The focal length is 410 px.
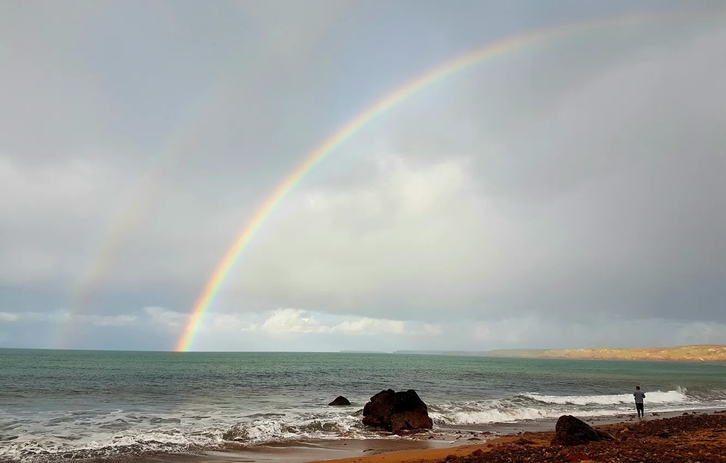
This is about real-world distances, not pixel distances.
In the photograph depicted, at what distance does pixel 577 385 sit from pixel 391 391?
151 ft

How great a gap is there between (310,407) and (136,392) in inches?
884

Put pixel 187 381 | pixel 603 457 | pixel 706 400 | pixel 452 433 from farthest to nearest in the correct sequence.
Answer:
1. pixel 187 381
2. pixel 706 400
3. pixel 452 433
4. pixel 603 457

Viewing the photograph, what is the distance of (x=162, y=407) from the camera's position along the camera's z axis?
106 ft

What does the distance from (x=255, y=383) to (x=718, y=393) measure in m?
60.6

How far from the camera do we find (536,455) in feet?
44.0

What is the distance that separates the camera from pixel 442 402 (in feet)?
118

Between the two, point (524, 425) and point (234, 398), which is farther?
point (234, 398)

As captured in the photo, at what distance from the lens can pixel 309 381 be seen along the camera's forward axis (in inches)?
2307

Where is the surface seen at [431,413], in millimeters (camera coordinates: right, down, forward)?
(4928, 13032, 29562)

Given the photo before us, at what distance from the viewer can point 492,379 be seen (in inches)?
2795

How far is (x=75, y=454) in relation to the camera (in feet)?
59.4

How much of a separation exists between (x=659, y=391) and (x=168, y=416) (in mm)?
55877

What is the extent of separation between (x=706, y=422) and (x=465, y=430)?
1261 cm

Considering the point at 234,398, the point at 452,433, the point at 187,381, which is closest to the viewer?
the point at 452,433

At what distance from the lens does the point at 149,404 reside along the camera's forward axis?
34000mm

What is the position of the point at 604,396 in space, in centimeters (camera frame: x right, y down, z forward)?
(2550, 1739, 4362)

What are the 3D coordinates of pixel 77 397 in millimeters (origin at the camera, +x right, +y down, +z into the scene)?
(-26029, 15161, 37656)

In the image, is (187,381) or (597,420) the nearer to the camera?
(597,420)

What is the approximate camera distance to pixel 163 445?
19.6m

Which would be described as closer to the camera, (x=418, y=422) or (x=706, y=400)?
(x=418, y=422)

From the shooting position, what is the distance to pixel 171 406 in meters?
33.1

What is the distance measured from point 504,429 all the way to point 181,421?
19711 mm
